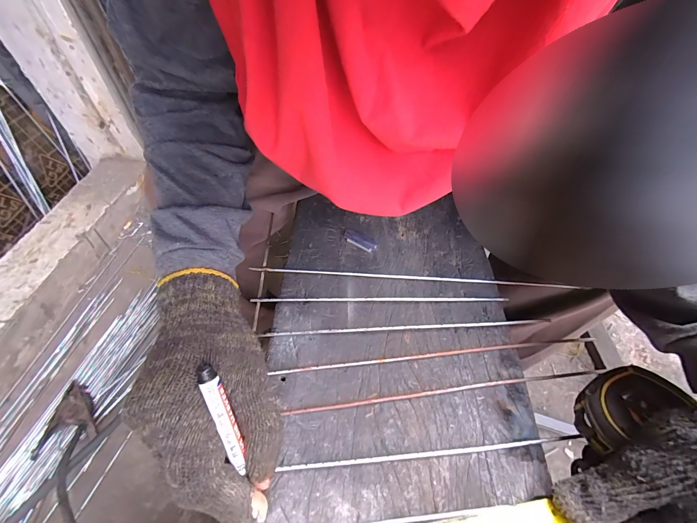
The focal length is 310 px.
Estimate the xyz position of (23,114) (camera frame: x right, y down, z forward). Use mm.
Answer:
(-903, -408, 867)

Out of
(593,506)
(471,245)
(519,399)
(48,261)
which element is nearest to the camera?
(593,506)

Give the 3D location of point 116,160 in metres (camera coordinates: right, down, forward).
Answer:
(-0.735, -0.319, 0.991)

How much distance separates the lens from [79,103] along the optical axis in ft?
2.81

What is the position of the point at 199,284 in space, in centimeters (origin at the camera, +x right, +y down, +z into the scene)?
(-11.1, 1.7, 23.2)

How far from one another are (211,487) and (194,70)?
0.30 metres

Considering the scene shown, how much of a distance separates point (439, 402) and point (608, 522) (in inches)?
4.92

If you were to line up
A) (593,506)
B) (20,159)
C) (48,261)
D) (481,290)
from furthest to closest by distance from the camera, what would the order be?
(20,159) > (48,261) > (481,290) > (593,506)

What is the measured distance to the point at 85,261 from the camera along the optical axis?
2.644 ft

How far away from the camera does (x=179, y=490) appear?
165mm

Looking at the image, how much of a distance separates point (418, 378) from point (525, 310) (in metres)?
0.21

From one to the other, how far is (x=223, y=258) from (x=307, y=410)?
0.15 meters

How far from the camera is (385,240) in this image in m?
0.40

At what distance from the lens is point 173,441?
0.17 m

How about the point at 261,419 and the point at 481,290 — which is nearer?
the point at 261,419

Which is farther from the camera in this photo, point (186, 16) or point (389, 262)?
point (389, 262)

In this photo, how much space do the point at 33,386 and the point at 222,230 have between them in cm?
74.0

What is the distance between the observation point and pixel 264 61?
0.16 metres

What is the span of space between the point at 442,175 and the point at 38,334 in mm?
926

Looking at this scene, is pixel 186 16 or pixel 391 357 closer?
pixel 186 16

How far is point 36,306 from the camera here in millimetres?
690

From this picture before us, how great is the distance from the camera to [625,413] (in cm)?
23.3

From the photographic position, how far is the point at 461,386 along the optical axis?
0.948 ft
